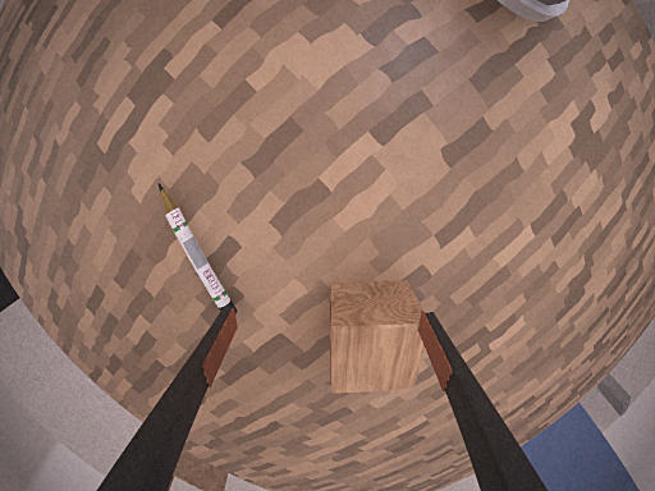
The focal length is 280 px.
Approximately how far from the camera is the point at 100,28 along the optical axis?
0.118m

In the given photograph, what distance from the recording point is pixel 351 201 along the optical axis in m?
0.171

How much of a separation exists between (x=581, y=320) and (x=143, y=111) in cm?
45.4

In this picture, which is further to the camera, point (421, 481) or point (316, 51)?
point (421, 481)

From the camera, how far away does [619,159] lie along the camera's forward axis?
0.153m

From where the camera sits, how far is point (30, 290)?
198 millimetres

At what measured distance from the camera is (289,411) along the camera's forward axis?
238 mm

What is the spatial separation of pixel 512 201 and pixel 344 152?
12.7 centimetres

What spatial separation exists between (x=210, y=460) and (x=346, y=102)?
45.4 cm

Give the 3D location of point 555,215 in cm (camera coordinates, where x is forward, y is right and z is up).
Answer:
(17.3, 18.7, 2.5)

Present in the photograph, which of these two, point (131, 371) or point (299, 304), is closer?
point (299, 304)

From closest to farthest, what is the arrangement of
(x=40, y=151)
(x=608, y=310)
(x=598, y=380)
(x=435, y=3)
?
(x=435, y=3), (x=40, y=151), (x=608, y=310), (x=598, y=380)

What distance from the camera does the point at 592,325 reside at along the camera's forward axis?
217 mm

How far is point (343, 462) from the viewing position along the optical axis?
10.99 inches

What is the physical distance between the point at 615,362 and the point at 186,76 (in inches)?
26.15

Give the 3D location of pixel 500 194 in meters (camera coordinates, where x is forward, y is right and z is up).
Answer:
(0.169, 0.123, 0.036)

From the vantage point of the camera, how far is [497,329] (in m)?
0.208
